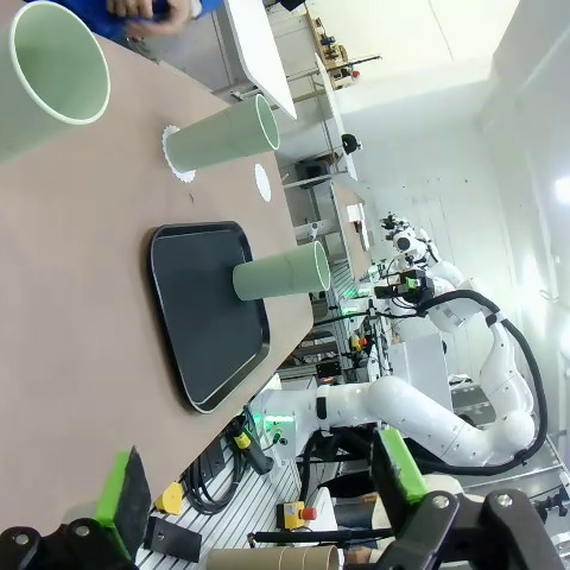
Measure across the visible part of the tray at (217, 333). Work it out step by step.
Actual span: about 26.2 cm
Edge pixels: (191, 224), (231, 390)
Span in the image = sqrt((231 - 191)^2 + (390 - 224)^2) = 171 px
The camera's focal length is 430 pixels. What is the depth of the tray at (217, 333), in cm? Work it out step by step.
Distance from the camera = focal length * actual span / span in the image = 430 * 26.2 / 171 = 65.9 cm
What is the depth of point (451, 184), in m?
4.358
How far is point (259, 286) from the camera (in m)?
0.742
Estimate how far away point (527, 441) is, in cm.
81.4
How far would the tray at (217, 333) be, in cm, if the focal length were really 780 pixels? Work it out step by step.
Distance from the camera = focal length * actual span / span in the image = 780 * 26.2 / 171 = 119.5 cm
